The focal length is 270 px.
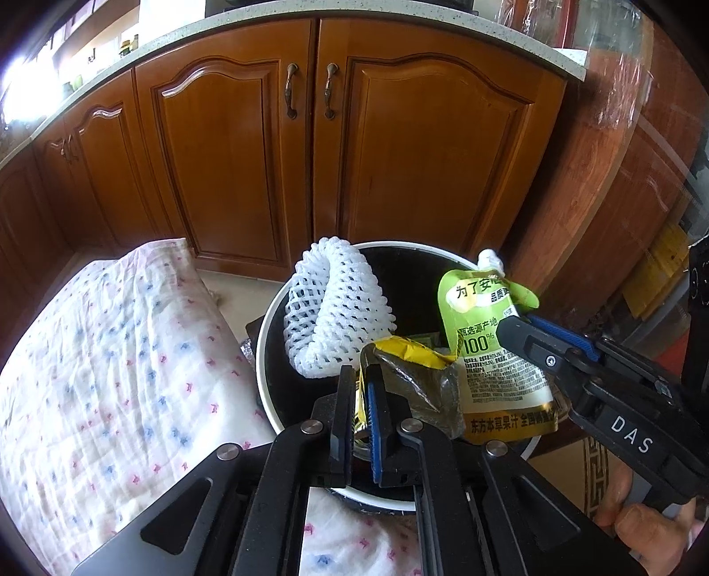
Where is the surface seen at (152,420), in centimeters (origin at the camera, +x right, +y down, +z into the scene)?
(-15.1, 8.8, 15.3)

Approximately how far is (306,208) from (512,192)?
0.470m

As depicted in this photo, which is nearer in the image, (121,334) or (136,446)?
(136,446)

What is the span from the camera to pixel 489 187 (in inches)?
20.68

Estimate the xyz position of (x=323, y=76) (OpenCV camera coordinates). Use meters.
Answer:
(-0.062, -0.399, 0.387)

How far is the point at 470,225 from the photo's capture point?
23.94 inches

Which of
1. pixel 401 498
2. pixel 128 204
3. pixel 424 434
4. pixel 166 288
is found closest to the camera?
pixel 424 434

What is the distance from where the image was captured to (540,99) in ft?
1.132

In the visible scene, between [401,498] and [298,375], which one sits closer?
[401,498]

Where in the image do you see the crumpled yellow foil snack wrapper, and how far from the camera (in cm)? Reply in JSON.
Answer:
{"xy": [412, 376], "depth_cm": 13.7}

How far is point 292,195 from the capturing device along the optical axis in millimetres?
607

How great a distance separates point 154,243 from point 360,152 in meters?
0.409

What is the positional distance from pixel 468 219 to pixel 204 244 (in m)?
0.745

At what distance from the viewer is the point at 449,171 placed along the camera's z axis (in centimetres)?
51.3

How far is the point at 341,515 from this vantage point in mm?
134

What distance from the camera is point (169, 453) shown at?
0.456 ft

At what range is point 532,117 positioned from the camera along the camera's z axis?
0.382 m

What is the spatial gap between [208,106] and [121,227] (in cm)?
63.1
